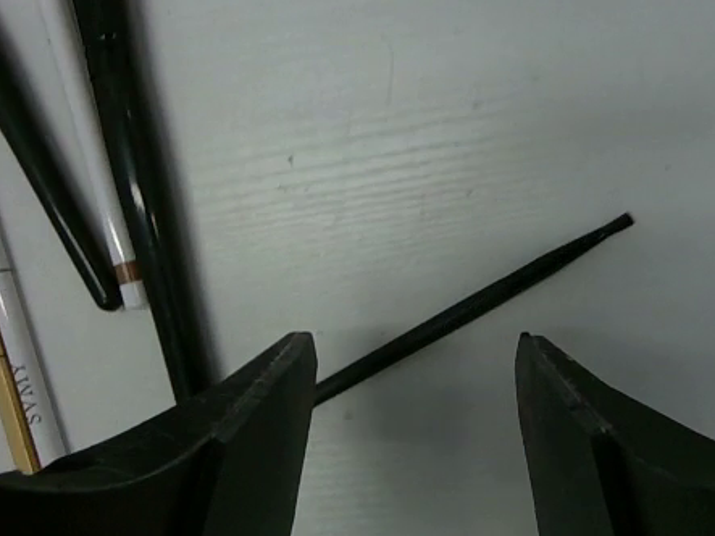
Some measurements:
Q: Please identify which of the spot at (47,388) and the spot at (654,297) is nearest the camera.
(A) the spot at (47,388)
(B) the spot at (654,297)
A: (B) the spot at (654,297)
Q: In this photo, does the spot at (276,378) lie less than 60 mm from the point the shot was taken from?
(A) Yes
(B) No
A: (B) No
Q: what depth is the spot at (714,286) at
(A) 36 mm
(B) 160 mm
(C) 334 mm
(D) 76 mm
A: (B) 160 mm
